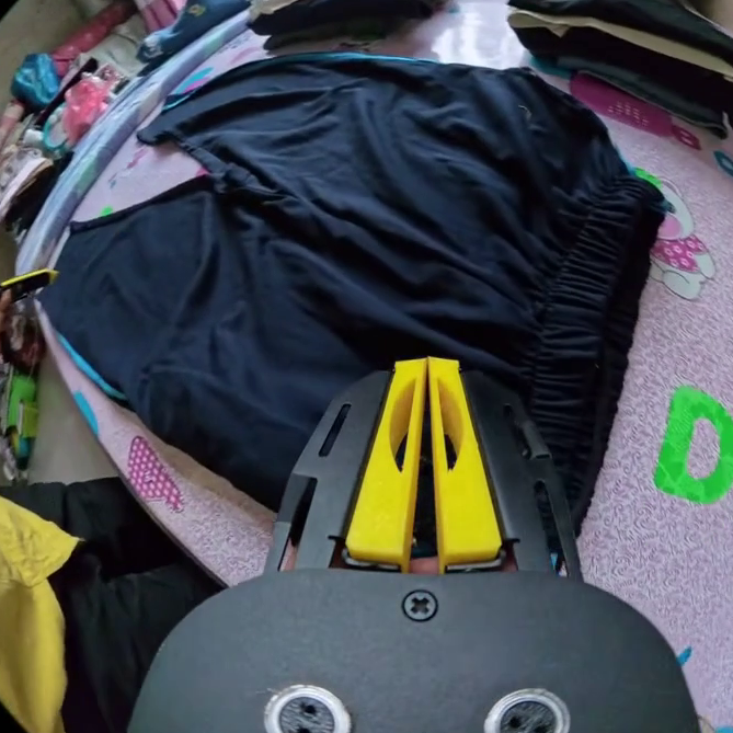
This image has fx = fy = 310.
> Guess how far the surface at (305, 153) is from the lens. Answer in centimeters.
About 29.3cm from the camera.
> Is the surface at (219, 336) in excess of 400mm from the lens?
nope
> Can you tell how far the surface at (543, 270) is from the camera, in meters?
It's about 0.180m away.
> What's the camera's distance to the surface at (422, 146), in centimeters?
It's roughly 24.2cm from the lens.
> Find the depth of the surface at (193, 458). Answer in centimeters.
Estimated at 24.0cm.
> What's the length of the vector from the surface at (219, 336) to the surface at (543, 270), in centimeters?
About 26.3cm.
